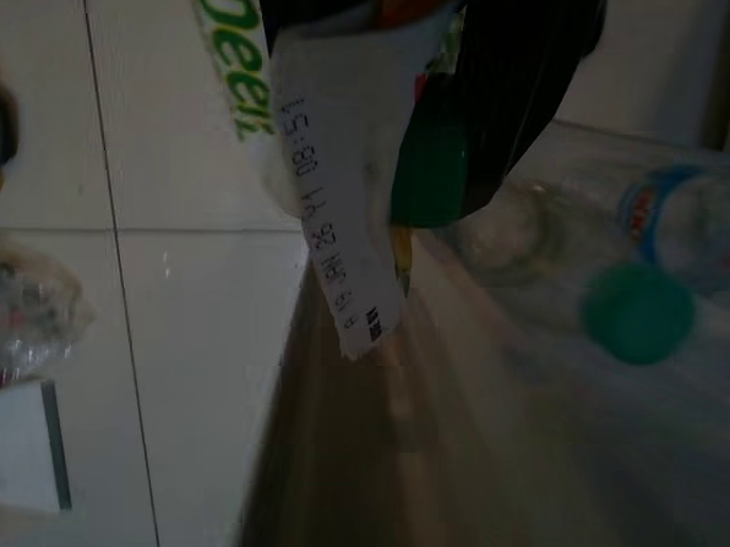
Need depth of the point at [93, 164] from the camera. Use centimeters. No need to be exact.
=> Around 64 centimeters.
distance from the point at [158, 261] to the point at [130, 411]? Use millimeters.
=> Just about 255 millimeters.
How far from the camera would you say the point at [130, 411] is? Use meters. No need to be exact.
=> It's roughly 0.75 meters from the lens.
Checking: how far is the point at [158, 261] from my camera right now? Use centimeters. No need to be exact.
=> The camera is 67 centimeters from the point at [158, 261].
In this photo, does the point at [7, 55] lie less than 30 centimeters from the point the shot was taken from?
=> no
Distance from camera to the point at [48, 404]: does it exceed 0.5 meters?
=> yes
